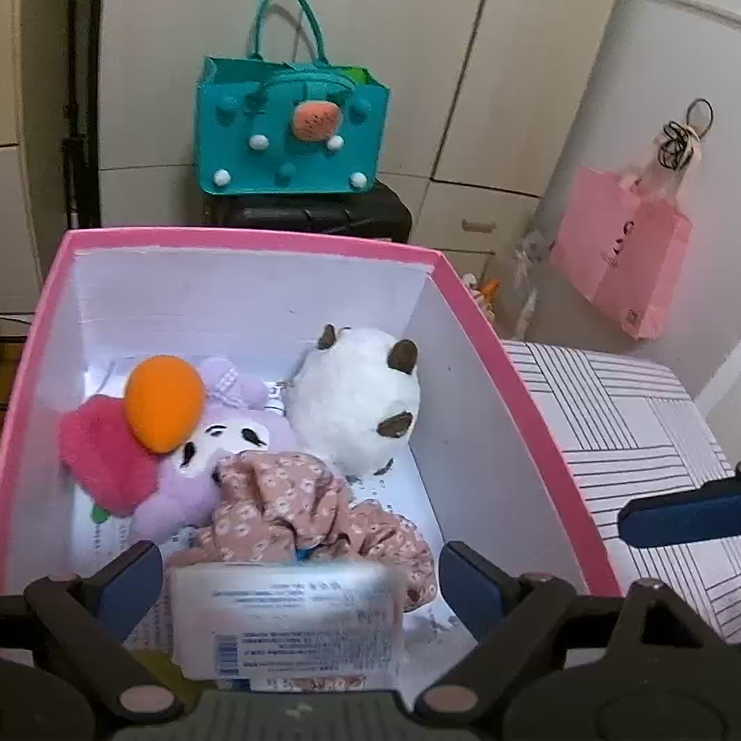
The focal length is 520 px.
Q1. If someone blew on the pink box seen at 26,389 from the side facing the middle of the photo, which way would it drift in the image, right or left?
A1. left

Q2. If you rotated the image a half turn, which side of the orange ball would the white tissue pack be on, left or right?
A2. left

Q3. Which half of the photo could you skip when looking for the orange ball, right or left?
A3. right

